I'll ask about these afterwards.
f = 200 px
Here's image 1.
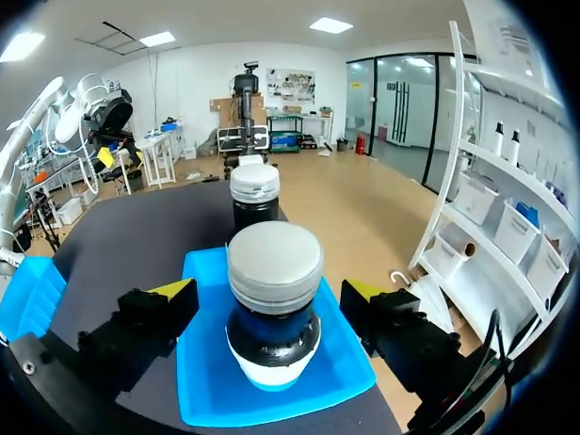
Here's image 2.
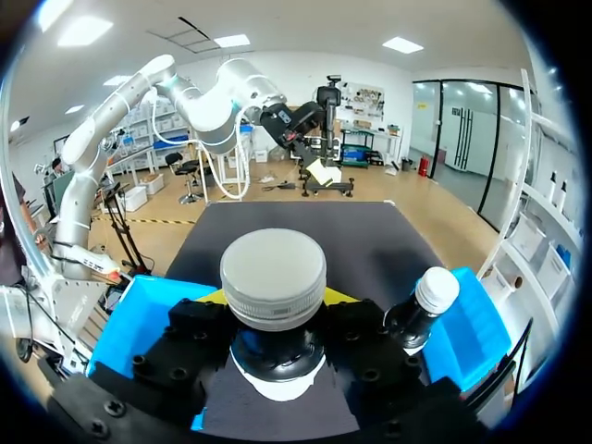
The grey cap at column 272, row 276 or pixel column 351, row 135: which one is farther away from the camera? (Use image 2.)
pixel column 351, row 135

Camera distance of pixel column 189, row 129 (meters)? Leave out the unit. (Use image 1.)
3.36

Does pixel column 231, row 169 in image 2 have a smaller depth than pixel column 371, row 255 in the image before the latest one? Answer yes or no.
No

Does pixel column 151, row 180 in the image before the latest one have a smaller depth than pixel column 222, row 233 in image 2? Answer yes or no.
No

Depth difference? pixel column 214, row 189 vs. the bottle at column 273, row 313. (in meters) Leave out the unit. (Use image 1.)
0.52

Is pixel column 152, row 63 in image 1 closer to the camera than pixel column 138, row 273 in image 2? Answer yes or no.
No

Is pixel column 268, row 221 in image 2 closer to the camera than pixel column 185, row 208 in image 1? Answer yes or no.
No

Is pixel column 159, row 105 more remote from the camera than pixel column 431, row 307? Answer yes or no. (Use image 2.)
Yes

